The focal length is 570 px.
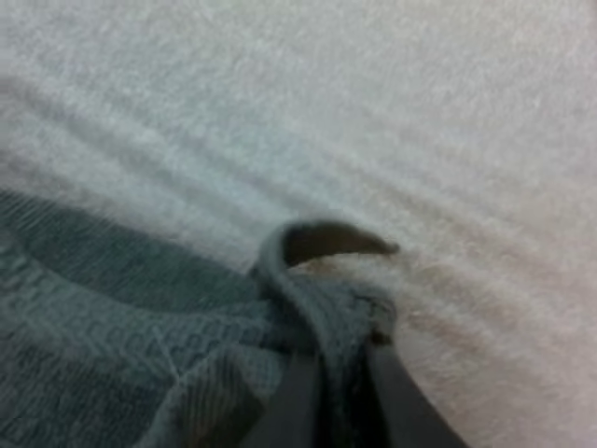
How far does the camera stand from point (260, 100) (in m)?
0.41

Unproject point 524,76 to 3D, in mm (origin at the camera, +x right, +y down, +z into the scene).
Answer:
(162, -116, 424)

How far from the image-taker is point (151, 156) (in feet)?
1.31

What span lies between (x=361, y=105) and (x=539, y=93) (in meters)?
0.13

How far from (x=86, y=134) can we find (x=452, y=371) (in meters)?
0.30

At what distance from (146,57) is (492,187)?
26.4cm

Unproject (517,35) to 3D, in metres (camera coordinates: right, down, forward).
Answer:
(0.158, -0.147, 0.427)

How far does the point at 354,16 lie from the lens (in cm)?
42.1

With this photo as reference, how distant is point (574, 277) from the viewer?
1.341 feet

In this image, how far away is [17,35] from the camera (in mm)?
404

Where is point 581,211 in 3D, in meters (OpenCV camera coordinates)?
(0.200, -0.016, 0.415)

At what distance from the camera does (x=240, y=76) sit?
1.346 ft

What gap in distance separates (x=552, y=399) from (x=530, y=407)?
0.02 m

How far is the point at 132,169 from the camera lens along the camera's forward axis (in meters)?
0.40

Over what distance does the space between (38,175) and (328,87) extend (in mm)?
212

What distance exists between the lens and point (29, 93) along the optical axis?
1.314ft

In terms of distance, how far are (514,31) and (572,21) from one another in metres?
0.05

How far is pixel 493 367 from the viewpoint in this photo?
0.40 meters
